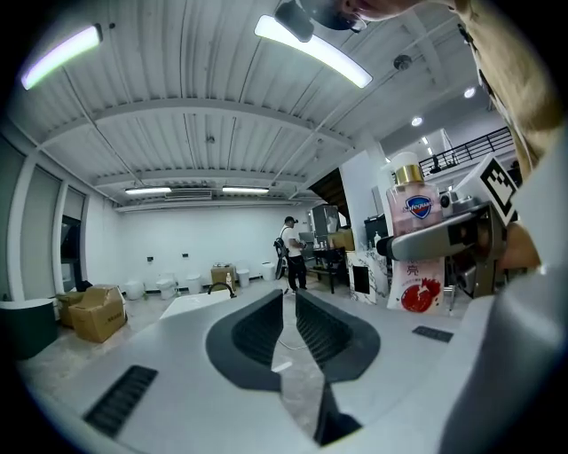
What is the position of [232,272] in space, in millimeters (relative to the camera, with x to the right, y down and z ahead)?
(-1379, 1240, 3275)

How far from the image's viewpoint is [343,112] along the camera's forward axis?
5.118 ft

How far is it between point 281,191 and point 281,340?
3.879m

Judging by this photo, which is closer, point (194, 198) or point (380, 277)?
point (380, 277)

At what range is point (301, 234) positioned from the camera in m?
5.092

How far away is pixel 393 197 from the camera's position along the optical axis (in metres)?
0.135

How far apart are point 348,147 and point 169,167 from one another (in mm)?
3584

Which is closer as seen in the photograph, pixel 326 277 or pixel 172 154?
pixel 172 154

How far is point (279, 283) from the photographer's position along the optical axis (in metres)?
3.492

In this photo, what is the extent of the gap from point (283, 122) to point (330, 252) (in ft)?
7.451

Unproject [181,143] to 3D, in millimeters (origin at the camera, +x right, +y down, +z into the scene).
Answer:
(-1719, -1370, 1669)

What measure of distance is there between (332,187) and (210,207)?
379.3cm

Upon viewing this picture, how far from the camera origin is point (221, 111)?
1.174m

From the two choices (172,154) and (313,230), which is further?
(313,230)

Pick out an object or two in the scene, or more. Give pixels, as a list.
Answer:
- bottle (420,291)

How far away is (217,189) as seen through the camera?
3.296 metres

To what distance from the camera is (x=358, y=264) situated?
1.813 meters

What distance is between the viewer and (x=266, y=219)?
4.569 metres
